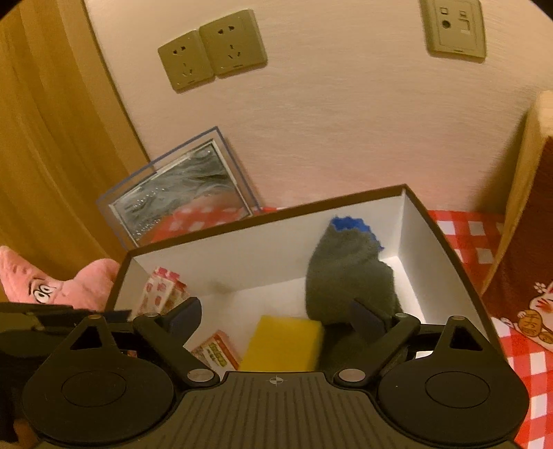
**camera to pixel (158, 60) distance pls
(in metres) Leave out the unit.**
0.320

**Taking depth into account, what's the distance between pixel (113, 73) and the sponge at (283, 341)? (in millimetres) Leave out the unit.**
536

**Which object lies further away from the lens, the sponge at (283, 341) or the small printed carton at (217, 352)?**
small printed carton

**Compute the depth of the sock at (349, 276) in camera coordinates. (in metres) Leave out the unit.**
0.267

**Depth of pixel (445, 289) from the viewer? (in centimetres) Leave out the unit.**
19.4

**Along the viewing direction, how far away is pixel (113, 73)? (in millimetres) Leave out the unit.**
346

